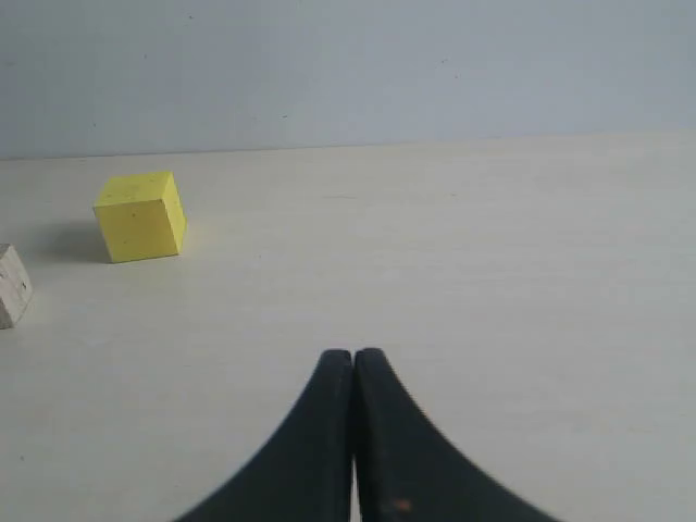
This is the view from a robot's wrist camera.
Query: Judge whether the spot at [583, 236] lies more than 100 cm away from the camera. (Y/N)
Result: N
Query: Depth to the spot at [97, 185], please.
Result: 63.8 cm, roughly.
Query: Compare the depth of the spot at [308, 131] and the spot at [307, 198]. Which is farther?
Result: The spot at [308, 131] is farther.
Query: Tell me the distance from the viewpoint to the spot at [628, 204].
Result: I'd estimate 53.3 cm.
Query: Please give distance of the spot at [415, 82] from the spot at [628, 204].
Result: Roughly 27.7 cm in a straight line.
Query: How far into the scene is the spot at [415, 82], counting from the camera?
Result: 65.4 cm.
Query: Depth reading at the spot at [653, 21]?
Result: Maybe 60.5 cm.
